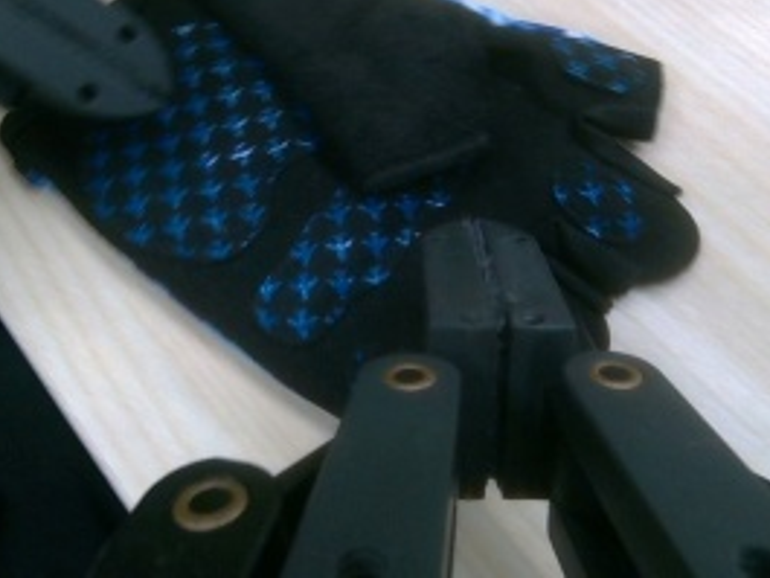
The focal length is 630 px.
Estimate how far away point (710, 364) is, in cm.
11.2
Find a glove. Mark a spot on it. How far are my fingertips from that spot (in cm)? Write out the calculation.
Where the fingertips would meet: pixel (463, 277), depth ≈ 11.2 cm
Glove: pixel (382, 111), depth ≈ 11.8 cm
Forward = object depth − fingertip depth = 11.8 − 11.2 = 0.6 cm
Right of the fingertips ≈ -1.5 cm
Down from the fingertips ≈ -3.1 cm
Total distance = √(forward² + right² + down²) = √(0.6² + (-1.5)² + (-3.1)²) = 3.5 cm
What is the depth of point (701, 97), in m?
0.133
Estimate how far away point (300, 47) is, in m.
0.124
